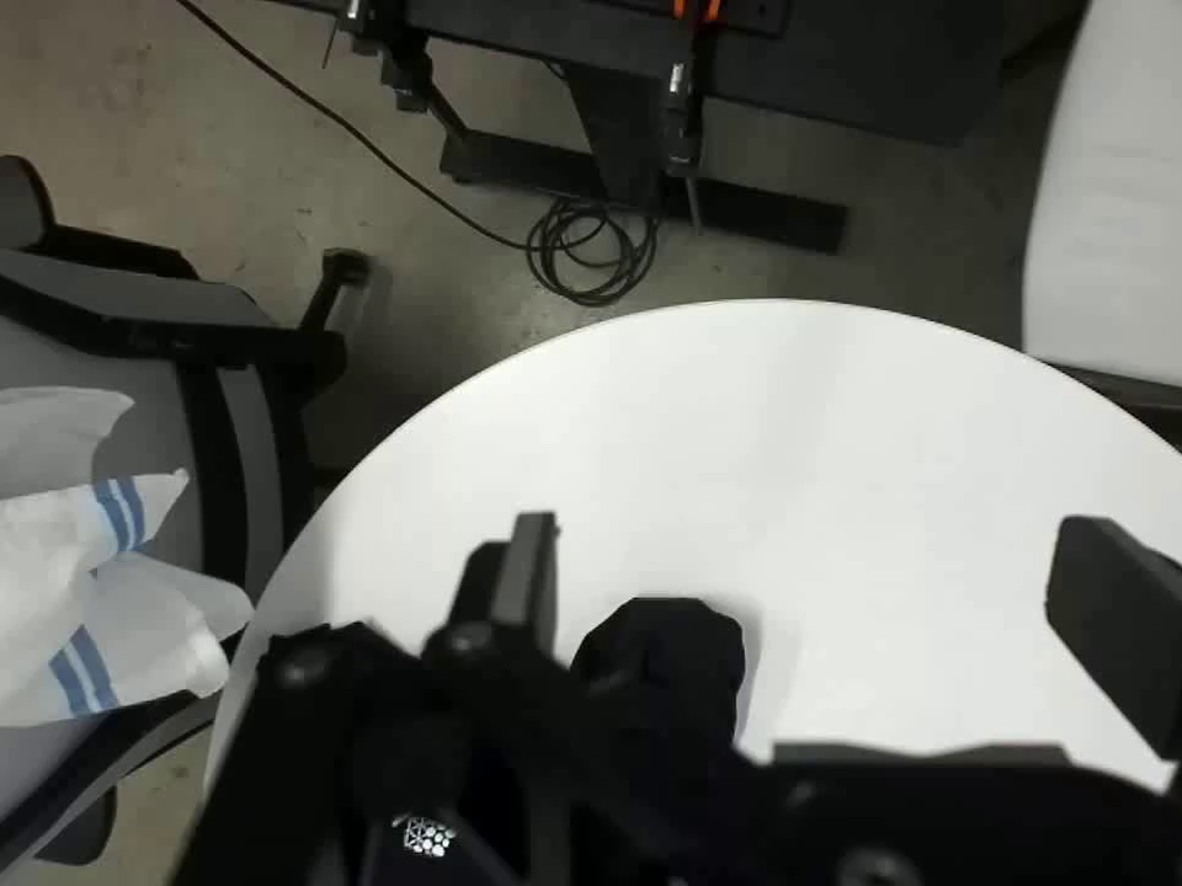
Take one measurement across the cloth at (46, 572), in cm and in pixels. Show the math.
Real size ≈ 19.9 cm
Edge pixels: (46, 388), (46, 721)
Apparent size = 721 - 388 = 333 px
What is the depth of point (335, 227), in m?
1.438
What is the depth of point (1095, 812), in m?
0.090
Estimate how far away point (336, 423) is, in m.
1.452
